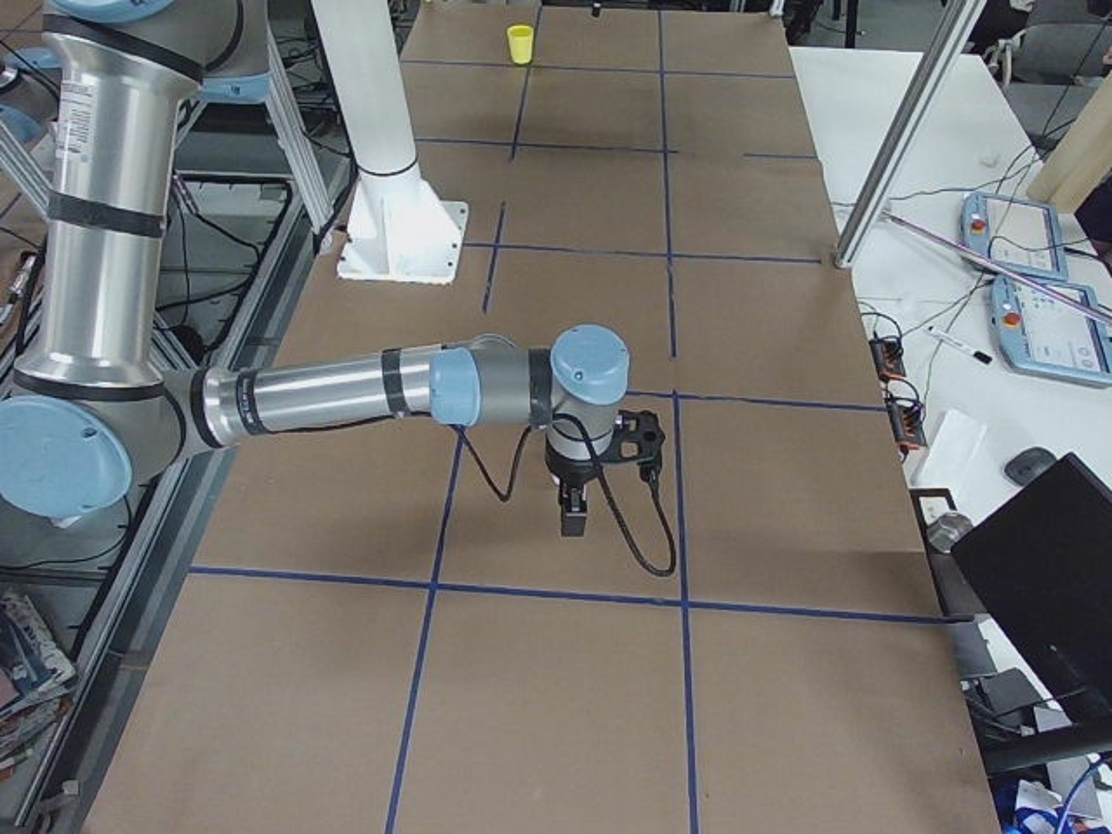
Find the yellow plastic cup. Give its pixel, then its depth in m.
(520, 37), 1.911 m
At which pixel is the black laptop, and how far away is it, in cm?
(1041, 563), 82.8 cm
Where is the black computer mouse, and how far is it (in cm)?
(1025, 464), 123.9 cm
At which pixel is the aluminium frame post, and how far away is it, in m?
(953, 30), 1.016 m
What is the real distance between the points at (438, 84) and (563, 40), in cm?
46.2
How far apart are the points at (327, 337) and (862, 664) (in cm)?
112.4
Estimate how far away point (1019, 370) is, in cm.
139.4
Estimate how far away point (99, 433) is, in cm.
55.8
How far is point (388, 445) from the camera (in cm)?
117.4
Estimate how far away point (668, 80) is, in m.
1.91
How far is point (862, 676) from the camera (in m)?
0.94
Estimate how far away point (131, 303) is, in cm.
57.9
